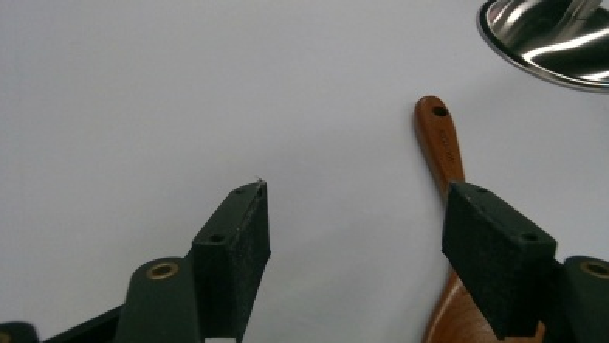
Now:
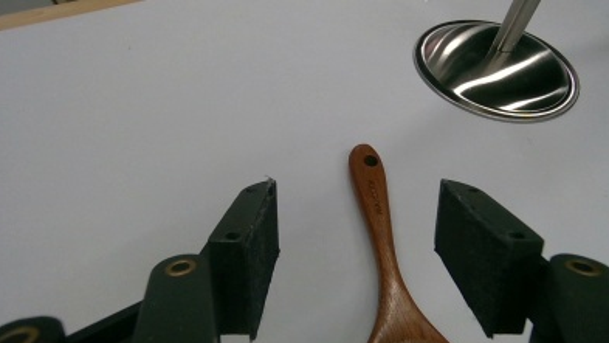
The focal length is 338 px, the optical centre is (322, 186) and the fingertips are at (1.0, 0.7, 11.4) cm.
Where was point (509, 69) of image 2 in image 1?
[584, 37]
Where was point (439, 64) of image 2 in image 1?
[505, 28]
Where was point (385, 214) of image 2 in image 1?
[457, 164]
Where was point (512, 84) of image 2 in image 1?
[588, 53]
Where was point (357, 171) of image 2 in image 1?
[426, 120]
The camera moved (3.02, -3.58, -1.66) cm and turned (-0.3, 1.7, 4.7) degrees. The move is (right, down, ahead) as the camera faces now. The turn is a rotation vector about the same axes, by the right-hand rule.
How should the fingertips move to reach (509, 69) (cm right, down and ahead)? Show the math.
Same point in image 1: (584, 37)
Lens distortion: small
With the camera's turn undone = (584, 37) rotated by (0.3, -1.7, -4.7) degrees = (556, 18)
Parallax in y = 18 - 69 = -51 px
Pixels from centre = 18 - 186 = -168 px
Depth = (focal length · move down - pixels from centre · move ahead) / parallax = (338 · (-3.58) - (-168) · (-1.66)) / (-51) = (-1210.04 - 278.88) / (-51) = -1488.92 / (-51) = 29.2 cm
Right of the camera ≈ 16.3 cm
Down from the camera ≈ -10.3 cm
From the fingertips = (right, down, depth) - fingertips = (16.3, -10.3, 29.2) - (1.0, 0.7, 11.4) = (15.3, -11.0, 17.8) cm
If I closed now, would that point be between the fingertips? no
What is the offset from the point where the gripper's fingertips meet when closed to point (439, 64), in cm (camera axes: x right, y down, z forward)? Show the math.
Same point in image 1: (505, 28)
Lens distortion: small
With the camera's turn undone = (505, 28) rotated by (0.3, -1.7, -4.7) degrees = (479, 14)
Parallax in y = 14 - 64 = -50 px
Pixels from centre = 14 - 186 = -172 px
Depth = (focal length · move down - pixels from centre · move ahead) / parallax = (338 · (-3.58) - (-172) · (-1.66)) / (-50) = (-1210.04 - 285.52) / (-50) = -1495.56 / (-50) = 29.9 cm
Right of the camera = (x - centre x) · depth / focal length = (439 - 322) · 29.9 / 338 = 10.3 cm
Down from the camera = (y - centre y) · depth / focal length = (64 - 186) · 29.9 / 338 = -10.8 cm
From the fingertips = (right, down, depth) - fingertips = (10.3, -10.8, 29.9) - (1.0, 0.7, 11.4) = (9.3, -11.5, 18.5) cm
If I closed now, would that point be between the fingertips? no
